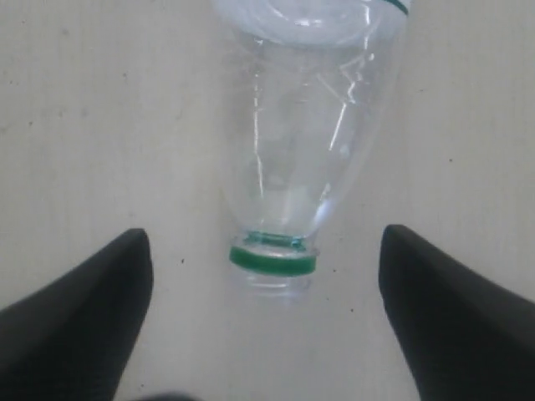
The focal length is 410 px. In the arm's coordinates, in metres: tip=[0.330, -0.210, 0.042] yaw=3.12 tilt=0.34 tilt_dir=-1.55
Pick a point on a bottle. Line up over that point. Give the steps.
Bottle: pixel (309, 66)
Going straight down, the gripper lands at: (271, 252)
Gap right in the picture ≈ 0.016 m
Gap up in the picture ≈ 0.081 m
Picture right, in the arm's axes = (cos(yaw), sin(yaw)) = (cos(3.12), sin(3.12)) = (-1.000, 0.022)
Picture up, in the arm's axes = (-sin(yaw), cos(yaw)) = (-0.022, -1.000)
Move = gap right · picture right + gap up · picture up = 0.016 · (-1.000, 0.022) + 0.081 · (-0.022, -1.000) = (-0.018, -0.081) m
New position = tip + move = (0.330, -0.210) + (-0.018, -0.081) = (0.312, -0.291) m
Length of the move = √((-0.018)² + (-0.081)²) = 0.083 m
Lined up already (within 0.02 m)? 0.083 ≥ 0.02, so no
